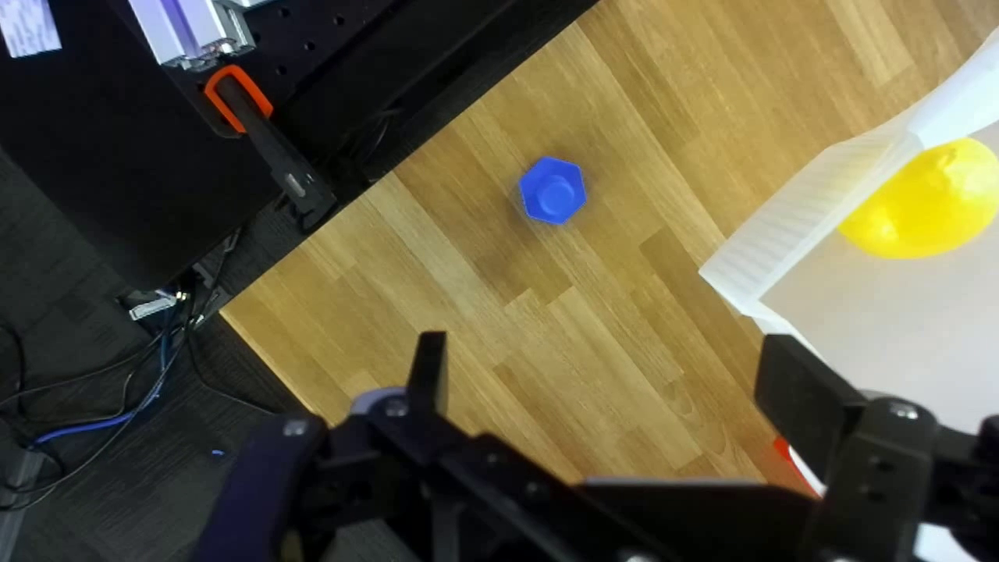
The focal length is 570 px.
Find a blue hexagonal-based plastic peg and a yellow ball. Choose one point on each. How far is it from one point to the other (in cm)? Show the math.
Blue hexagonal-based plastic peg: at (552, 192), depth ≈ 36.9 cm
Yellow ball: at (931, 208), depth ≈ 23.2 cm
Gap in the image plane ≈ 14.3 cm
Depth gap = 36.9 - 23.2 = 13.7 cm
Distance = sqrt(gap in the image plane^2 + depth gap^2) = sqrt(14.3^2 + 13.7^2) = 19.8 cm
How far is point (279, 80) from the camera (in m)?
0.388
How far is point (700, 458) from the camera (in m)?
0.477
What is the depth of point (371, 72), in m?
0.397
